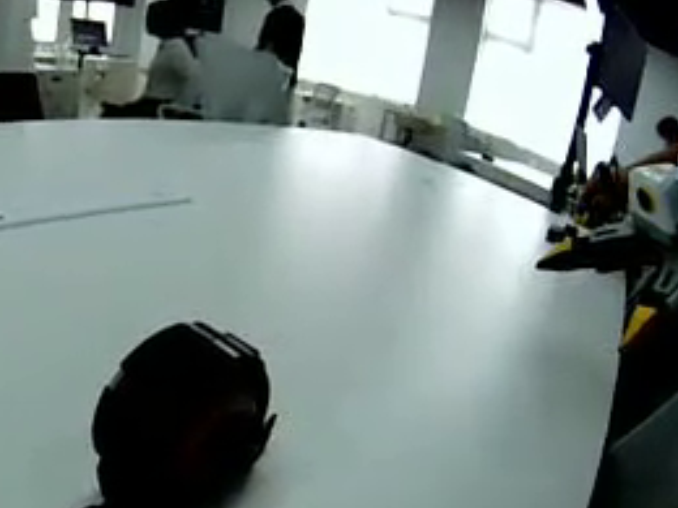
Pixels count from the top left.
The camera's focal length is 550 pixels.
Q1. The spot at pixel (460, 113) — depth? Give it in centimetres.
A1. approximately 593.1 centimetres

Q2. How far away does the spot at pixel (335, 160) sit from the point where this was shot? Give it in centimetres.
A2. approximately 131.0 centimetres

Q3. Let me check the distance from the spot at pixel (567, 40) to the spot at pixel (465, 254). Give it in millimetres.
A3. approximately 5545 millimetres

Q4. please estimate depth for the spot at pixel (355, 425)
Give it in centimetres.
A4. approximately 35.0 centimetres

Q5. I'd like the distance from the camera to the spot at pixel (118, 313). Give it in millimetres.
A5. approximately 392 millimetres

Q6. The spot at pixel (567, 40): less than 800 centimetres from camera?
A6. yep

